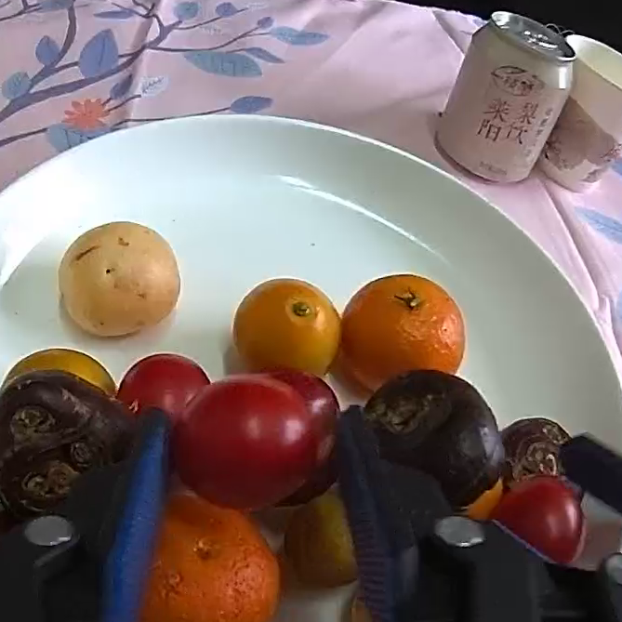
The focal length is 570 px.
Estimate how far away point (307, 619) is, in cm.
14.8
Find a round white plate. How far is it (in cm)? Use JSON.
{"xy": [492, 246], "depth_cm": 24.1}
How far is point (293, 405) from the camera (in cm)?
11.6
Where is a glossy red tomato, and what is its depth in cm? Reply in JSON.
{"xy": [253, 453], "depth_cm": 10.9}
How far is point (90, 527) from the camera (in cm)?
8.2
